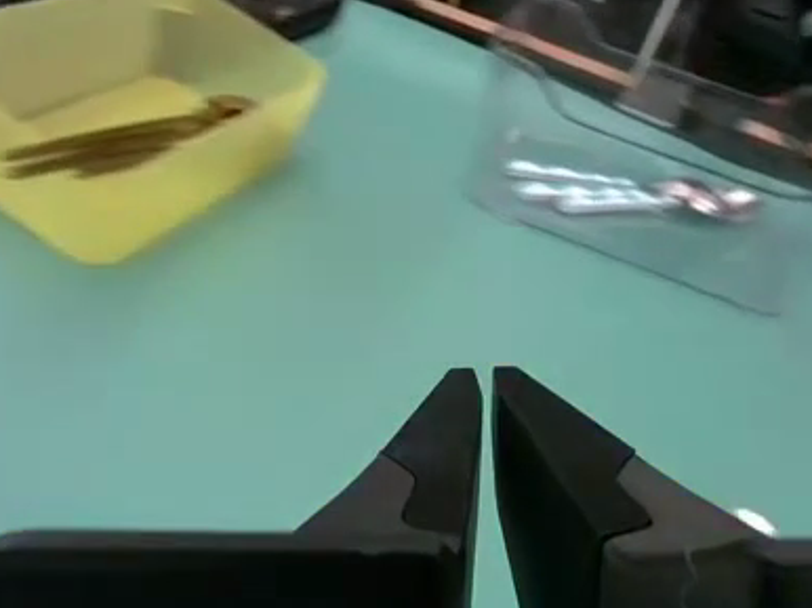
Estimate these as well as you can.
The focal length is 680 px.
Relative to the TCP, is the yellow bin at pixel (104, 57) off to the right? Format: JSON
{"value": false}
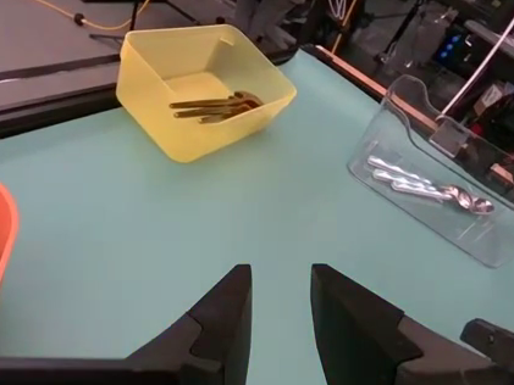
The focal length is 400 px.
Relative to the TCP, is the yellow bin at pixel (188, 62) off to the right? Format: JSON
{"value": false}
